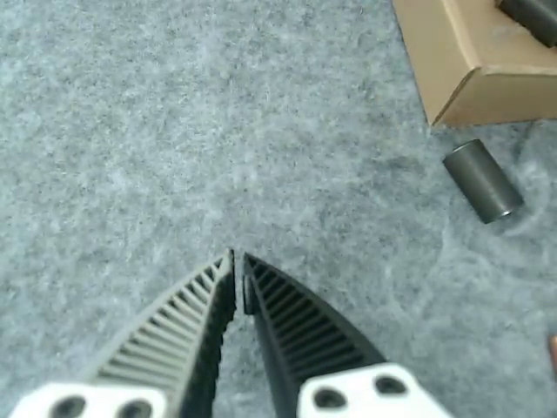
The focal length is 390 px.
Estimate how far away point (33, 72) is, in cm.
18.5
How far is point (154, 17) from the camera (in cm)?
19.1
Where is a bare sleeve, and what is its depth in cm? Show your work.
Pixel: (484, 181)
Edge pixels: (459, 146), (506, 214)
Size in the image = √((506 − 459)² + (214 − 146)²) = 83 px
Physical size ≈ 3.2 cm
Depth = focal length × physical size / size in the image = 390 × 3.2 / 83 = 15.0 cm
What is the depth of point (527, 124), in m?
0.17
